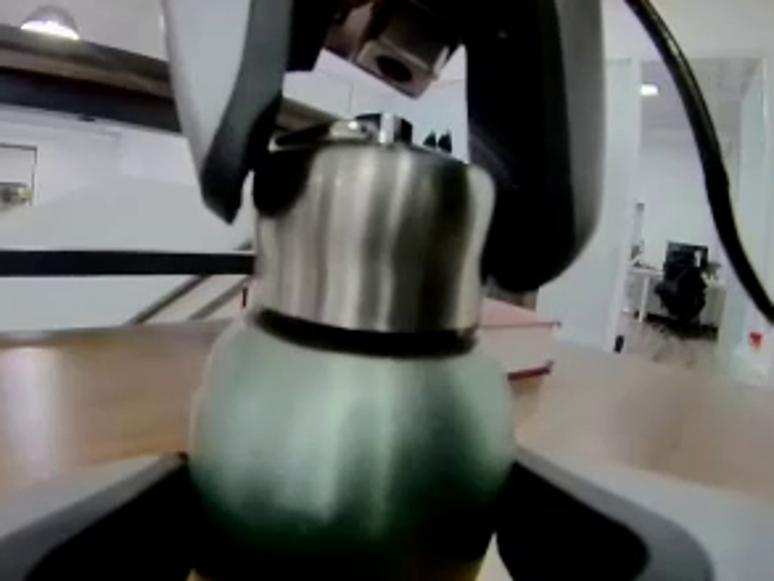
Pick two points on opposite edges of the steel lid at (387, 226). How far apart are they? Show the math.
Actual size: about 5.1 cm
Edges: (256, 211), (484, 238)
Apparent size = sqrt((484 - 256)^2 + (238 - 211)^2) = 230 px
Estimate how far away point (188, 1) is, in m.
0.06
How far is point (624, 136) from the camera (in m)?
2.41
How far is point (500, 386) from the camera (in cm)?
9.2
